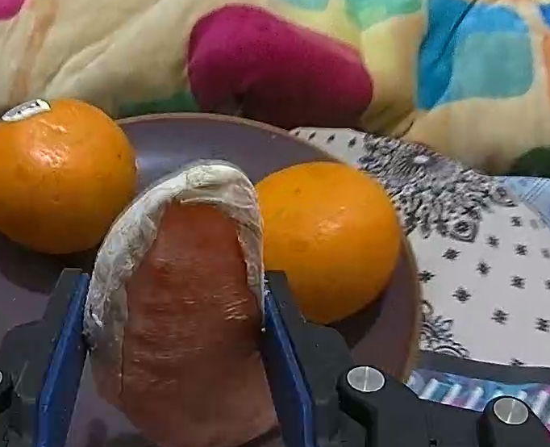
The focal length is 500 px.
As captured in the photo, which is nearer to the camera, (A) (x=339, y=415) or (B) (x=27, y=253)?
(A) (x=339, y=415)

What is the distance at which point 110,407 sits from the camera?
0.16 meters

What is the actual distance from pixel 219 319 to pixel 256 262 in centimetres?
1.5

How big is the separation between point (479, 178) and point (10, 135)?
217 millimetres

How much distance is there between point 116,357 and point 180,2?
362 mm

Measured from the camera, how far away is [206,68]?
37.9 centimetres

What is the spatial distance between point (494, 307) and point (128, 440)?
0.15 m

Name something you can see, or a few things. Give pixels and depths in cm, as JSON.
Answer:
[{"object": "colourful quilt", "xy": [345, 10], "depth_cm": 44.0}, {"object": "pink pomelo wedge", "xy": [184, 316], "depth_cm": 10.0}]

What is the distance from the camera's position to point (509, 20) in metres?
0.44

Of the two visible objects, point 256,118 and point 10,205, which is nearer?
point 10,205

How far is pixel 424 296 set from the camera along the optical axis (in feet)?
0.65

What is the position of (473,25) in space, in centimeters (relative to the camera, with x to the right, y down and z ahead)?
(20.4, -18.4, 43.7)

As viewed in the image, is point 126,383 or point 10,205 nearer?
point 126,383

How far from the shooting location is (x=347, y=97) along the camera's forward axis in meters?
0.38

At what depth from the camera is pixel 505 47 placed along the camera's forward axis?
1.372ft

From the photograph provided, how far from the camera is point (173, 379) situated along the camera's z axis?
107mm

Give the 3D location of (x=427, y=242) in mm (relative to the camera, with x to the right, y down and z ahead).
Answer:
(70, 10, 220)

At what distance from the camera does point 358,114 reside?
15.47 inches
